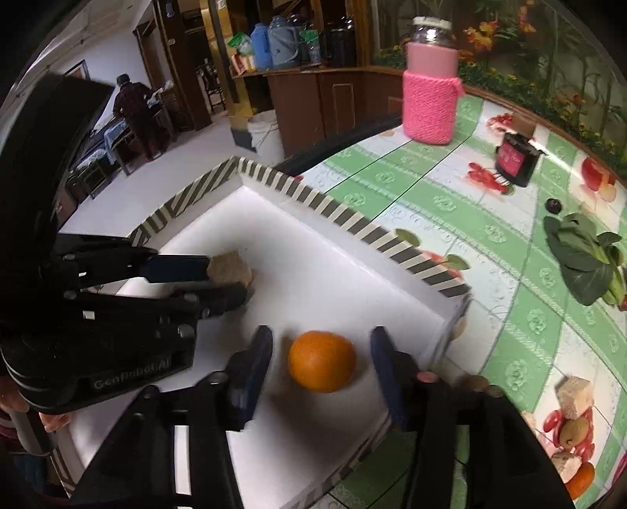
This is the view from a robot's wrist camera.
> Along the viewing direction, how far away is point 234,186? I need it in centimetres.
21.5 centimetres
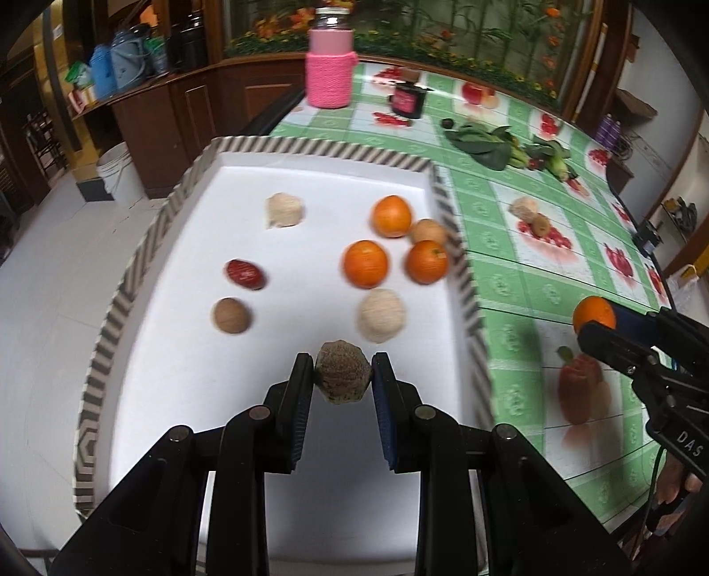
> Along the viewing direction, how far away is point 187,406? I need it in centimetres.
13.3 centimetres
